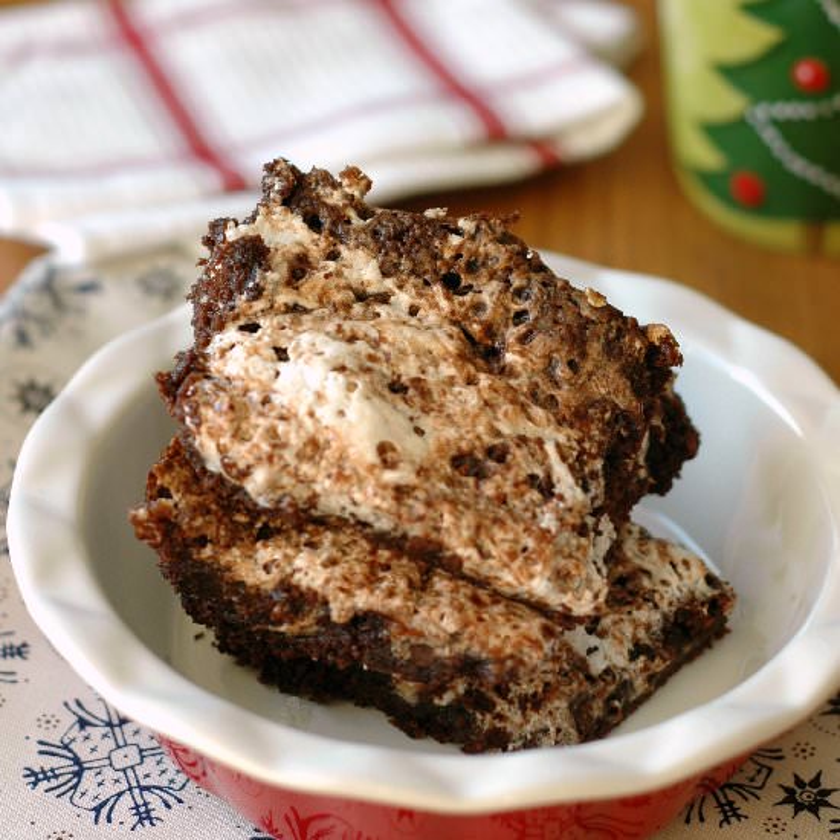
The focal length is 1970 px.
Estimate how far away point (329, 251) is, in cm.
26.5
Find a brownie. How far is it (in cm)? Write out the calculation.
Position in the image: (422, 617)
Edge pixels: (138, 535), (683, 663)
Size in the image = √((683 − 138)² + (663 − 535)²) = 560 px
Physical size ≈ 7.2 cm
Depth = focal length × physical size ÷ size in the image = 1970 × 7.2 ÷ 560 = 25.3 cm
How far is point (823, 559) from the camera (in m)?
0.272
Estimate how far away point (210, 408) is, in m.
0.247
